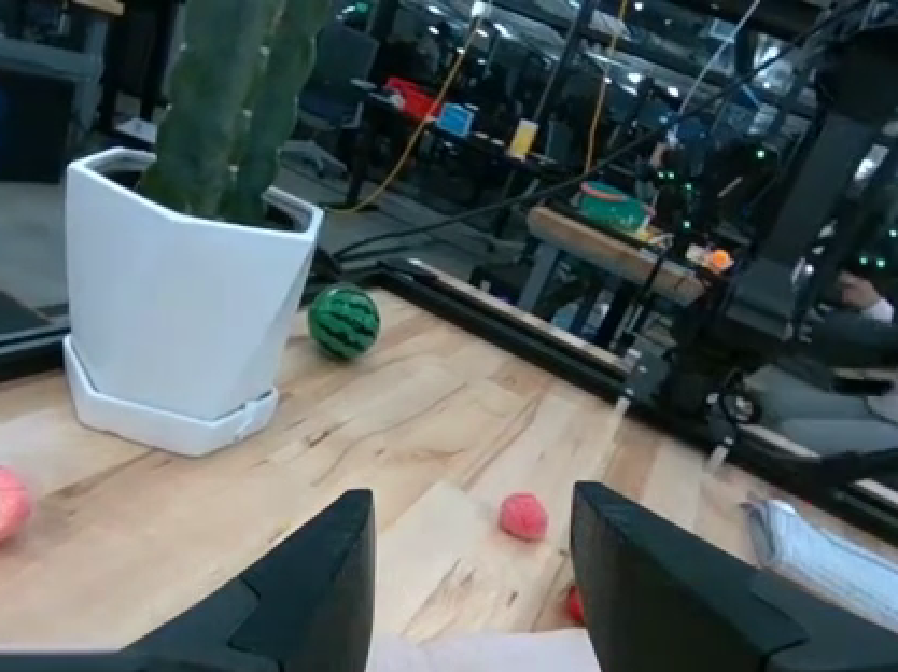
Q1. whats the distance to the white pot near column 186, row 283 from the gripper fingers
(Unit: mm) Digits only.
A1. 282

